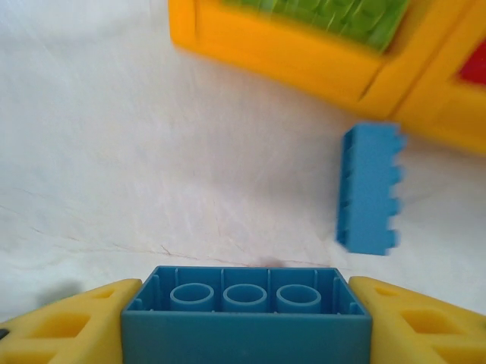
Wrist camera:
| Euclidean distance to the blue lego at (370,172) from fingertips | 0.091 m |
